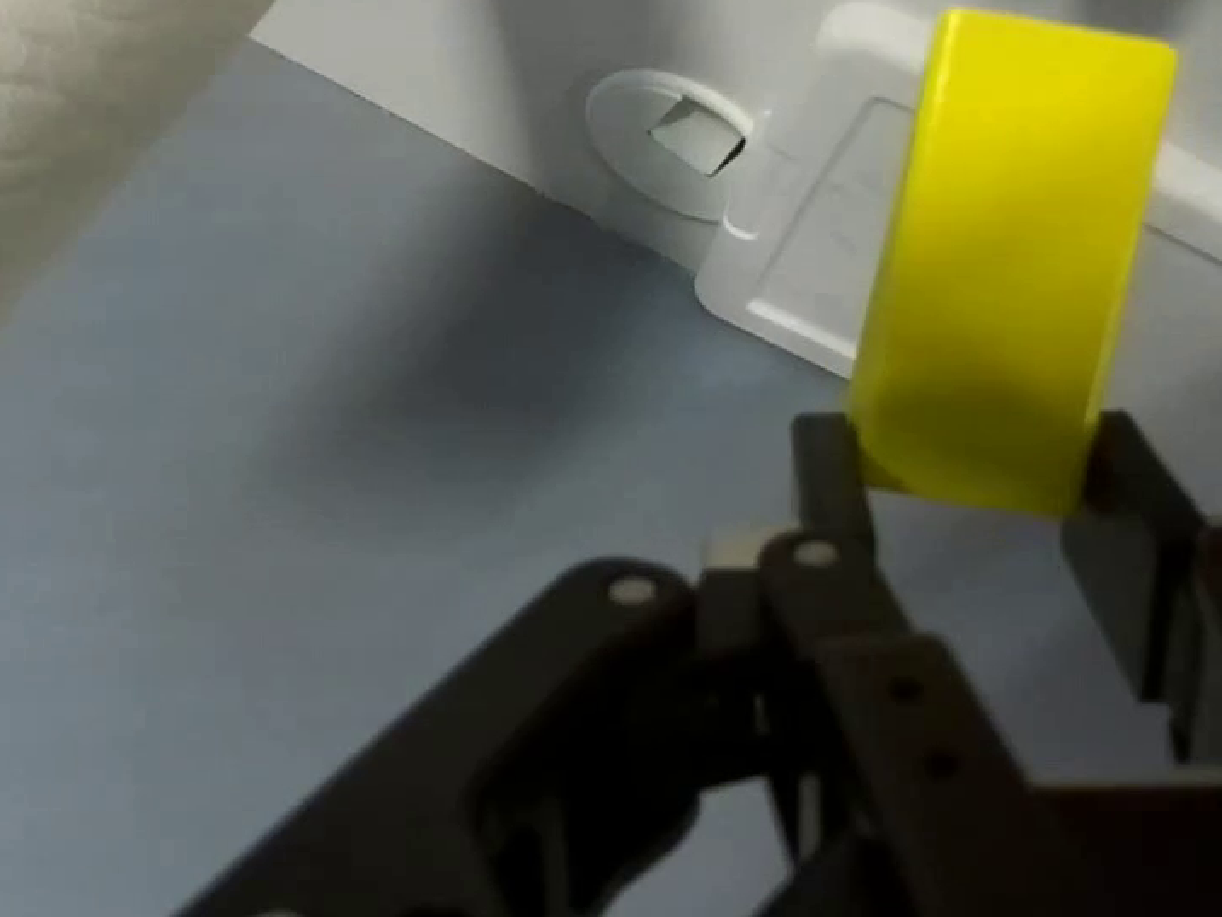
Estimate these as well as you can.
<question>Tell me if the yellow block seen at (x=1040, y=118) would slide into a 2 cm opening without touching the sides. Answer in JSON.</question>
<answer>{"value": false}</answer>
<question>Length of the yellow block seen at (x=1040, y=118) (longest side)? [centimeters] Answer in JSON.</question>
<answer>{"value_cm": 6.1}</answer>
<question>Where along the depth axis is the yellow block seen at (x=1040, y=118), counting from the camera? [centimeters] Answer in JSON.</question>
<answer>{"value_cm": 15.4}</answer>
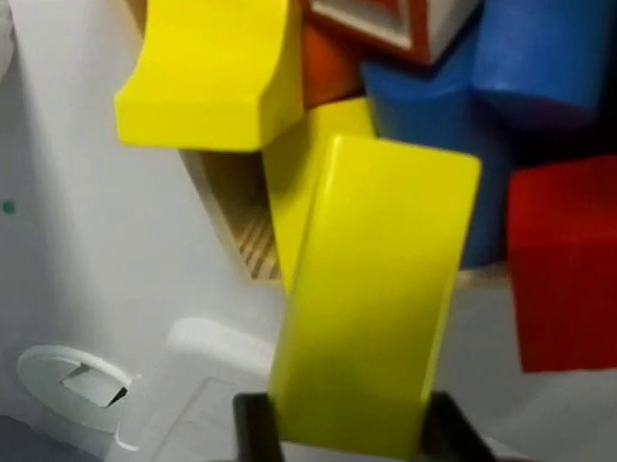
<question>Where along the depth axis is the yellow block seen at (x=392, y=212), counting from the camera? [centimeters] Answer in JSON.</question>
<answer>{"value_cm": 15.3}</answer>
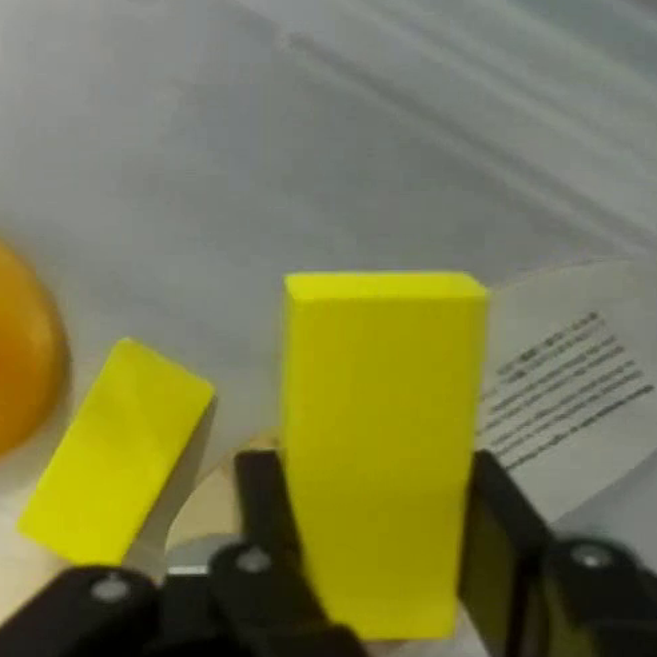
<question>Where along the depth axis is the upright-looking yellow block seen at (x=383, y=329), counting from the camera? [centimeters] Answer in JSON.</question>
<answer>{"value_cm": 15.0}</answer>
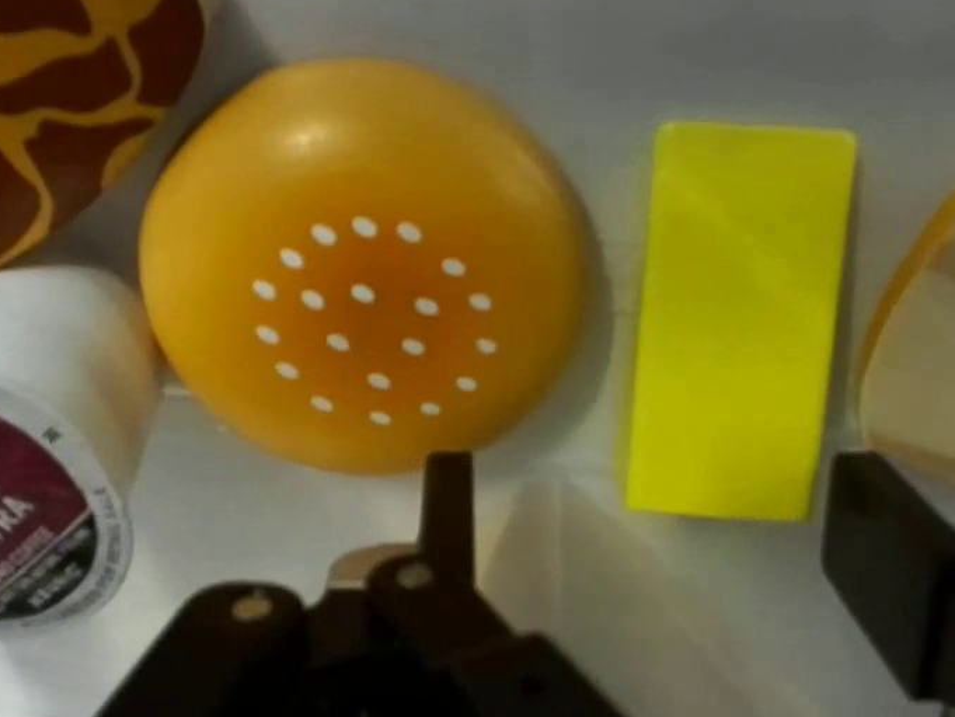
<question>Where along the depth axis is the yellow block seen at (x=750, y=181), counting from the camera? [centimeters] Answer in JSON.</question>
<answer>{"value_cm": 15.4}</answer>
